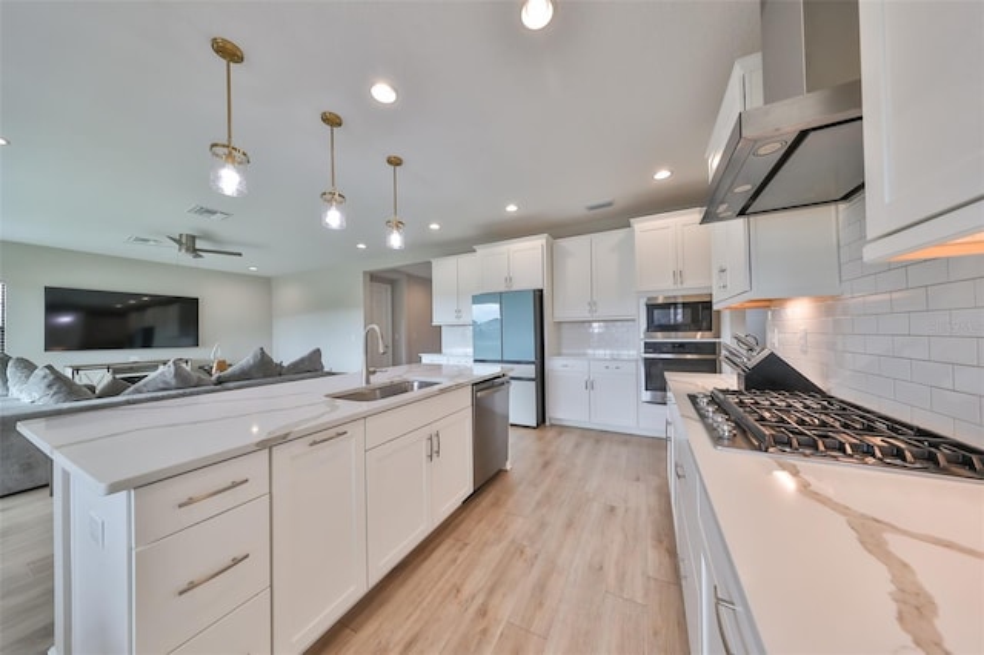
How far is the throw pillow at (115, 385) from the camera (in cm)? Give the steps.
Opposite edges: (95, 390), (131, 384)
True size ≈ 29.5 cm
Size in the image = √((131 - 95)² + (390 - 384)²) = 36 px
Focal length ≈ 320 px
Distance from the camera = focal length · true size / size in the image = 320 · 29.5 / 36 = 262.2 cm
